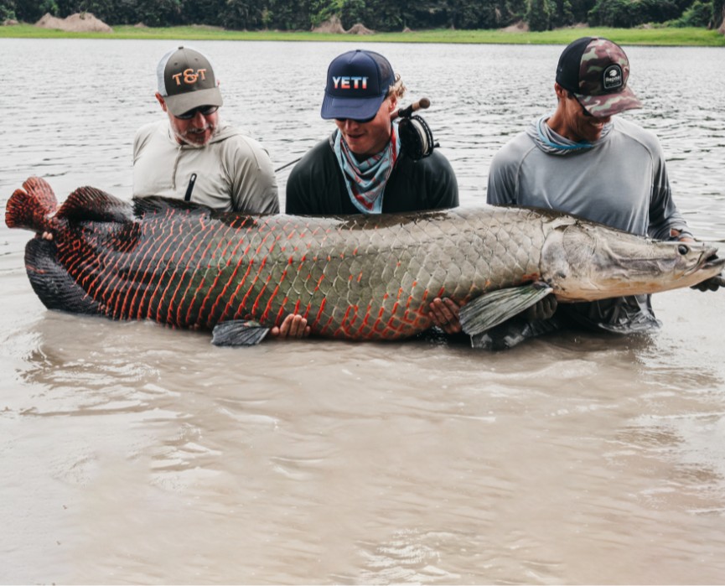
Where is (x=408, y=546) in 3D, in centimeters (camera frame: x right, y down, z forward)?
(17, 91, 298)

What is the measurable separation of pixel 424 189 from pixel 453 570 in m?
2.87

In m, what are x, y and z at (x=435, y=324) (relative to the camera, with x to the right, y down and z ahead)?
(0.43, 0.19, 4.87)

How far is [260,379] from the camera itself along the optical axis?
4.43 meters

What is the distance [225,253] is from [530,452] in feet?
7.52

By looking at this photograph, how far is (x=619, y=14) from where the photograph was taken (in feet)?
258

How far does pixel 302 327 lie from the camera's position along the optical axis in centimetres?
491

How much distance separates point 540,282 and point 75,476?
8.66ft

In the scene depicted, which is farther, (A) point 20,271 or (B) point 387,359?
(A) point 20,271

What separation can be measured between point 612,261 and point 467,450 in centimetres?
156

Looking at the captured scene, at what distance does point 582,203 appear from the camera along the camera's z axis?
492 centimetres

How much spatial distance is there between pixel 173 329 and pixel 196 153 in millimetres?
1210

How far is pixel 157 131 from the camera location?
5.78 metres

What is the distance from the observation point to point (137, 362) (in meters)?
4.67

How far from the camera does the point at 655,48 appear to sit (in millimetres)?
58281

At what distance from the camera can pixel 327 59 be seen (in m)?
46.6

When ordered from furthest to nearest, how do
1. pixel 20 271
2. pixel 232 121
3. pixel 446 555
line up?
pixel 232 121
pixel 20 271
pixel 446 555

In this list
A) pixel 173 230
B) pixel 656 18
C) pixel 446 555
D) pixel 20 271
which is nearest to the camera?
pixel 446 555

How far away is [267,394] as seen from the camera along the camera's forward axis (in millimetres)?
4242

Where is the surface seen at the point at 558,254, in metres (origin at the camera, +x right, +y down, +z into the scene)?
(1.10, -0.22, 4.63)

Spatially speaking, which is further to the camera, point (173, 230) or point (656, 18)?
point (656, 18)

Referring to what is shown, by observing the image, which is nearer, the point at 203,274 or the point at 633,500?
the point at 633,500

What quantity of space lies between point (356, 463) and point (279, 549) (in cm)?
68
